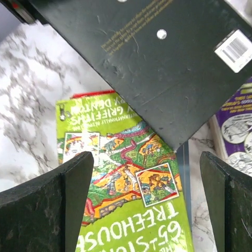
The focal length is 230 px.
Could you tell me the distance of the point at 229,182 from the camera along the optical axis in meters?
0.087

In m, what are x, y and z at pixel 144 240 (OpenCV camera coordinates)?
(0.019, 0.116, 0.229)

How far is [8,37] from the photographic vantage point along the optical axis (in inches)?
20.70

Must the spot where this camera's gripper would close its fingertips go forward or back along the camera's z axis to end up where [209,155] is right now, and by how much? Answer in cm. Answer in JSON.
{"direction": "back", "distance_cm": 2.4}

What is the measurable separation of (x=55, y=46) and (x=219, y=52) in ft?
1.194

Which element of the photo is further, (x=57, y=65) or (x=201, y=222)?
(x=57, y=65)

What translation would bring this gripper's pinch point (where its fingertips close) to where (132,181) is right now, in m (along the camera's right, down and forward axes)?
(-0.006, 0.041, 0.099)

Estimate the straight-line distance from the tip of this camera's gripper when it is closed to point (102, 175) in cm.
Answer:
11.6

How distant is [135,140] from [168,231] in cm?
10.2

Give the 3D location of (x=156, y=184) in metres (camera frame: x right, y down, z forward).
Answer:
(0.033, 0.063, 0.245)

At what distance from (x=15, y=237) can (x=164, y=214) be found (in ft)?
0.623

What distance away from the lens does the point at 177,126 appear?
219 mm

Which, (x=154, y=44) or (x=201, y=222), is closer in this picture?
(x=154, y=44)

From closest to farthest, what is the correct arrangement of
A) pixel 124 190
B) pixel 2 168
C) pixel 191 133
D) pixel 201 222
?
pixel 191 133
pixel 124 190
pixel 201 222
pixel 2 168

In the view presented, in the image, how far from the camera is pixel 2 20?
53.7 centimetres

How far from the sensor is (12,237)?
68mm

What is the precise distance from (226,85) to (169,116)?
0.065 metres

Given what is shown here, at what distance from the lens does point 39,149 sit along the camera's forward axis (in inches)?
16.73

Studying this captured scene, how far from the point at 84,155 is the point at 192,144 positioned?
24.6cm

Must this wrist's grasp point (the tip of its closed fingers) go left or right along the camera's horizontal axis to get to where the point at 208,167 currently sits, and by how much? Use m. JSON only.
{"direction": "right", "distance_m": 0.033}

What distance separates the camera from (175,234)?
8.97 inches

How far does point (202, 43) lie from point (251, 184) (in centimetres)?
17.7

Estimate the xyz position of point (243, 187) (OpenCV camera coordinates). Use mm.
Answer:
(44, 23, 80)

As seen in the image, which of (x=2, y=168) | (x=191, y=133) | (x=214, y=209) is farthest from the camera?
(x=2, y=168)

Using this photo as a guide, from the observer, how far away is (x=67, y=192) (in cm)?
10.8

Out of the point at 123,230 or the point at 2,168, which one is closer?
the point at 123,230

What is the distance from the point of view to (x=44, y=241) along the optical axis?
0.086m
